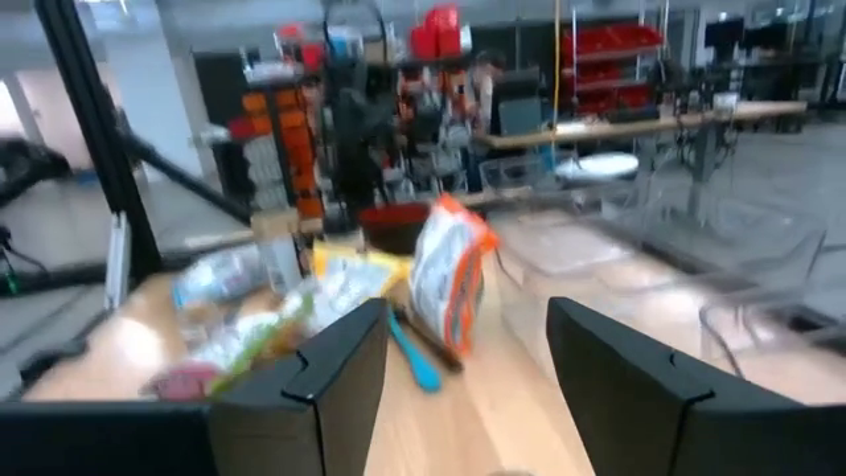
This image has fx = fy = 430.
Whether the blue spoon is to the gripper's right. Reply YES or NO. NO.
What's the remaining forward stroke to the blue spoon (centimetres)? Approx. 21.8 cm.
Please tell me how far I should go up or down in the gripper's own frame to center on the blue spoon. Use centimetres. 18.7 cm down.
